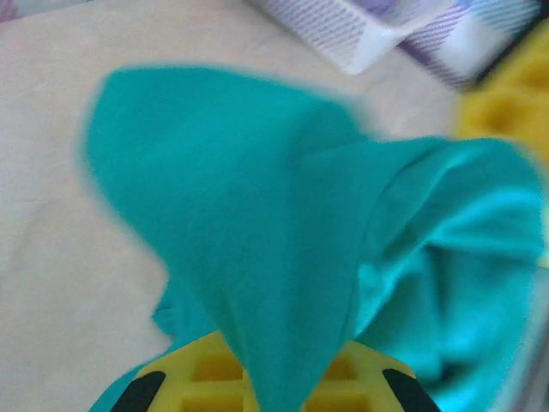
Farther one, pixel (449,100) or pixel (146,293)?
Answer:
pixel (449,100)
In three-dimensional space, how far apart are pixel (73,93) and pixel (39,111)? In cm, please.
Answer:
about 4.2 cm
In this picture, how far from the camera is pixel (90,69)? In cm, please.
Answer:
about 41.4 cm
What's the depth to pixel (39,131)? In cm, please.
Answer:
about 35.6 cm
How far does pixel (39,111) lie from the point of view of this shot? In cm, please.
Answer:
about 36.9 cm
Tell me if pixel (73,93) is beyond 20 cm from the camera.
Answer:
yes
please estimate depth for pixel (82,293)
In cm, please.
Answer:
about 28.9 cm
